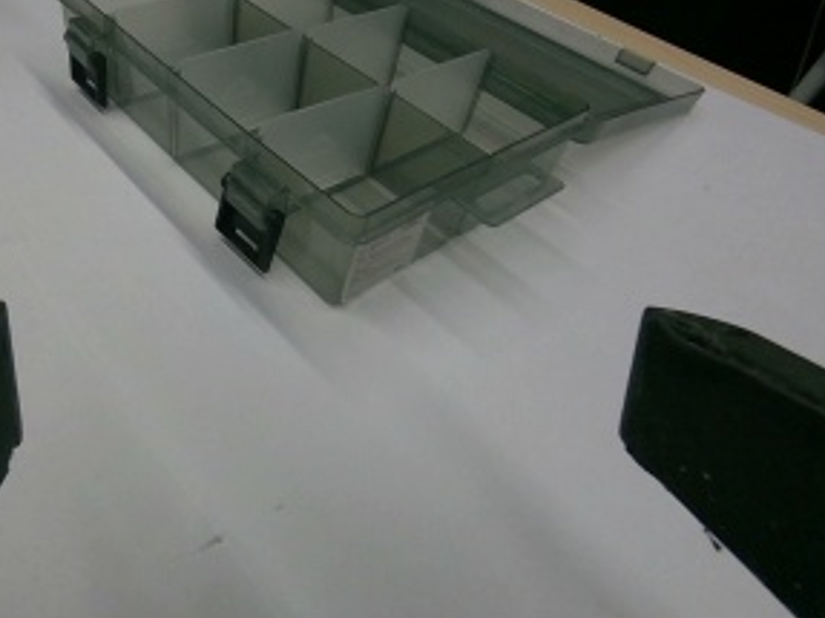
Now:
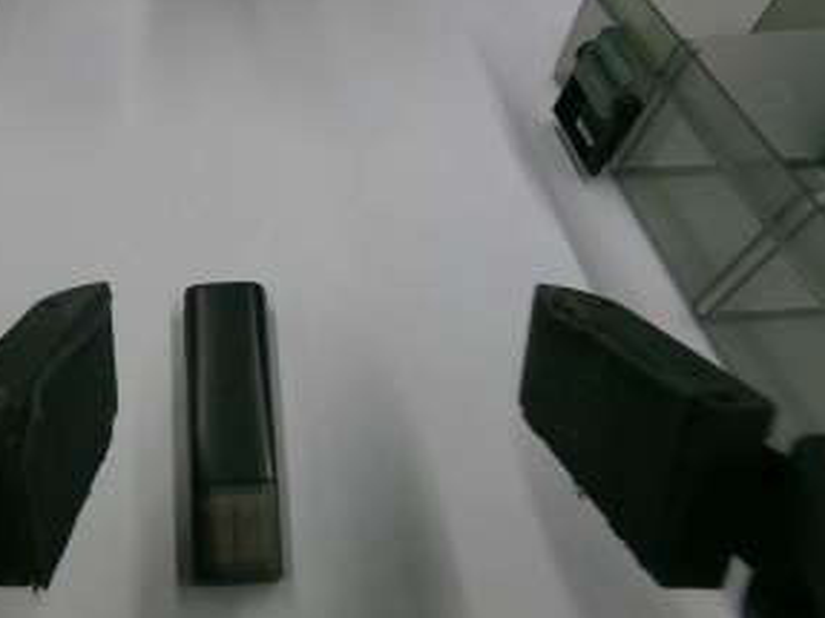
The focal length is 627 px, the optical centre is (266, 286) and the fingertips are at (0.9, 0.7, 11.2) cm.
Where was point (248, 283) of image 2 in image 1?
out of view
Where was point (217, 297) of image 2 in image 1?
out of view
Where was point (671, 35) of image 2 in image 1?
[100, 14]
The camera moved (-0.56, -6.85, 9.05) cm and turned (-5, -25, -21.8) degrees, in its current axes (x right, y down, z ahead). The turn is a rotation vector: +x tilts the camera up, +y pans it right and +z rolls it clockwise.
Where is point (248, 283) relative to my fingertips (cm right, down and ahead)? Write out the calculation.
Match in image 1: out of view, so can't triangulate
Depth ≈ 14.1 cm
Right of the camera = (x - centre x) · depth / focal length = (248 - 266) · 14.1 / 627 = -0.4 cm
Down from the camera = (y - centre y) · depth / focal length = (283 - 286) · 14.1 / 627 = -0.1 cm
From the fingertips = (right, down, depth) - fingertips = (-0.4, -0.1, 14.1) - (0.9, 0.7, 11.2) = (-1.3, -0.8, 2.9) cm
Between the fingers? no
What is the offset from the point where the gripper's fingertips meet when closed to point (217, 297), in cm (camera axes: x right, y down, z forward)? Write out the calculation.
Match in image 1: out of view, so can't triangulate
Depth ≈ 13.8 cm
Right of the camera = (x - centre x) · depth / focal length = (217 - 266) · 13.8 / 627 = -1.1 cm
Down from the camera = (y - centre y) · depth / focal length = (297 - 286) · 13.8 / 627 = 0.2 cm
From the fingertips = (right, down, depth) - fingertips = (-1.1, 0.2, 13.8) - (0.9, 0.7, 11.2) = (-2.0, -0.5, 2.6) cm
Between the fingers? no
